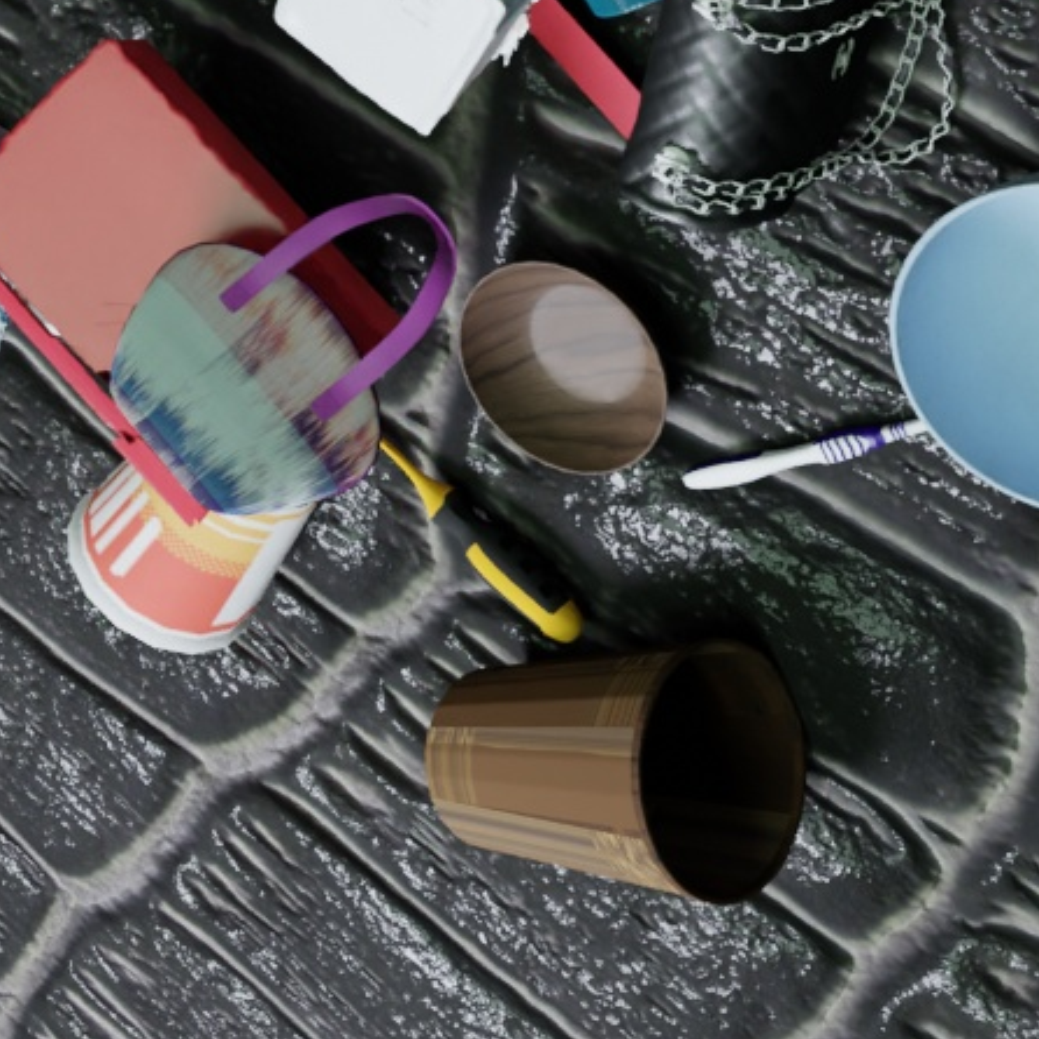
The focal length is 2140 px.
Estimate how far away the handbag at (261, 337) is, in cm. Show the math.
Opposite edges: (119, 330), (428, 330)
Physical size ≈ 14.7 cm
Size in the image = 428 - 119 = 309 px
Depth = focal length * physical size / size in the image = 2140 * 14.7 / 309 = 101.8 cm
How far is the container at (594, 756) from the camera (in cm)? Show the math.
Opposite edges: (425, 765), (807, 765)
Physical size ≈ 20.3 cm
Size in the image = 807 - 425 = 382 px
Depth = focal length * physical size / size in the image = 2140 * 20.3 / 382 = 113.7 cm
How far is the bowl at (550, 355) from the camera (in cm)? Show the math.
Opposite edges: (562, 265), (562, 472)
Physical size ≈ 10.5 cm
Size in the image = 472 - 265 = 207 px
Depth = focal length * physical size / size in the image = 2140 * 10.5 / 207 = 108.6 cm
